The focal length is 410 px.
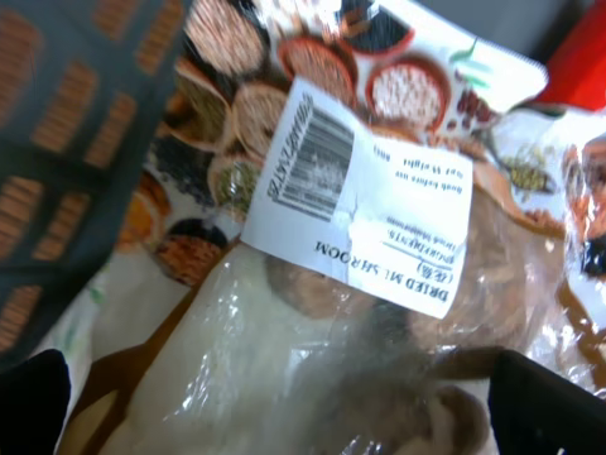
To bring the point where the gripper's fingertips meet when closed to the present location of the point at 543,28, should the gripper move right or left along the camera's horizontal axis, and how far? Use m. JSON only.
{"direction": "right", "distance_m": 0.094}

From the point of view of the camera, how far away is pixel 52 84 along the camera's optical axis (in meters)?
0.101

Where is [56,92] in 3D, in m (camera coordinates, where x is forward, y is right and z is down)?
(0.103, -0.065, -0.036)

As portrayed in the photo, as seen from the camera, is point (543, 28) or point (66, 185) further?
point (543, 28)

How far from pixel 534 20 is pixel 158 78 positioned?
0.136 metres

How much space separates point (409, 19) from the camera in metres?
0.132

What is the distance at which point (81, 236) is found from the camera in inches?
5.56

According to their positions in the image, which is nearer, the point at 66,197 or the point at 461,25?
the point at 66,197

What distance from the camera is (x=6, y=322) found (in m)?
0.127

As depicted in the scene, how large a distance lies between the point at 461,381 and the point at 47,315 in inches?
5.48

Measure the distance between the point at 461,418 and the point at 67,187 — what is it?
127 millimetres

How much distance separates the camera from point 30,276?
0.419 ft

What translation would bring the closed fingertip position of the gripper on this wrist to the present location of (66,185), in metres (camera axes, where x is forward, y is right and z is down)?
(0.028, -0.066, -0.047)

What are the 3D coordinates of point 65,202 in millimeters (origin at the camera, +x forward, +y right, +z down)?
(126, -77, -8)

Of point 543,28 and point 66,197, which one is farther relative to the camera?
point 543,28

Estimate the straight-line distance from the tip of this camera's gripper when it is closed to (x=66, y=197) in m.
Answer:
0.086

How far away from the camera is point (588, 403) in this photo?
71mm

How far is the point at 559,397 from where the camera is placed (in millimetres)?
73

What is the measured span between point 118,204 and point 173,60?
5.7 centimetres

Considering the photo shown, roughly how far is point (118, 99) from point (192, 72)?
0.026 meters

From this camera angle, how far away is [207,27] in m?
0.133

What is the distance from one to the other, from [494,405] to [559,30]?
0.446 feet

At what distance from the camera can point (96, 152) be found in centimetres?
12.8

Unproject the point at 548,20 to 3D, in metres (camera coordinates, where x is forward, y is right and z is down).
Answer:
(0.153, 0.088, -0.074)
